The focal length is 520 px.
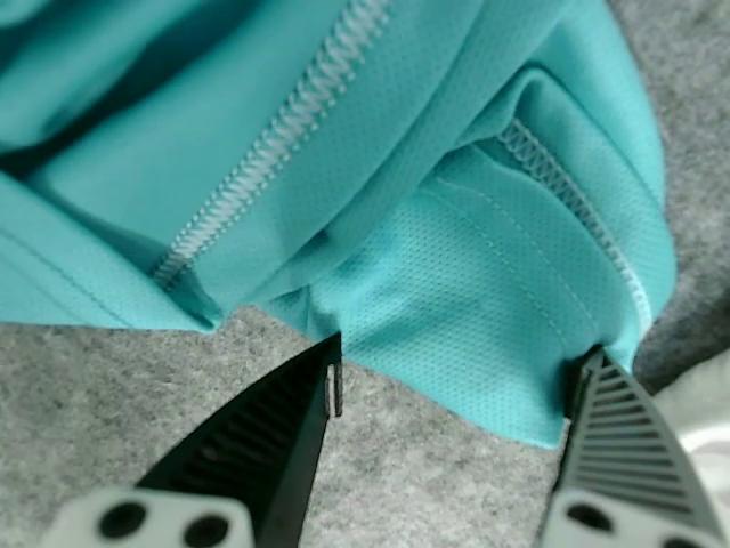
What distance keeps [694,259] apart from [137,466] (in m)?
0.152

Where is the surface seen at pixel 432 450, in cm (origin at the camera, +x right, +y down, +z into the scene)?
(2.1, 4.9, 14.2)

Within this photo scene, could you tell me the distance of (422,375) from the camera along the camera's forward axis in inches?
4.65

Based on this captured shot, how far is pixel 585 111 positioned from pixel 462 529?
0.392ft

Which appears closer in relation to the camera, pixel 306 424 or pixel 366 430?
pixel 306 424

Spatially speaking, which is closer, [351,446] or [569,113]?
[569,113]

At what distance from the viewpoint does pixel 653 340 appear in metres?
0.134

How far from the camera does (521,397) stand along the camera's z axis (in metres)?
0.114

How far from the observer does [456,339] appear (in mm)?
115

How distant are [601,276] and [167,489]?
0.303 ft

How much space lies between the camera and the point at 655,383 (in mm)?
138

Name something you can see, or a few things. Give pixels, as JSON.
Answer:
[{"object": "teal shirt", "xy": [456, 148]}]

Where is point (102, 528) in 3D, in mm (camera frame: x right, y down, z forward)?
(-34, 34, 69)

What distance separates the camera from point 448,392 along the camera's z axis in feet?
0.384

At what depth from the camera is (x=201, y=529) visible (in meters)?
0.073

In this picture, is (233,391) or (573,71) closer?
(573,71)

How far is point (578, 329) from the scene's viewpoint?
0.371 feet
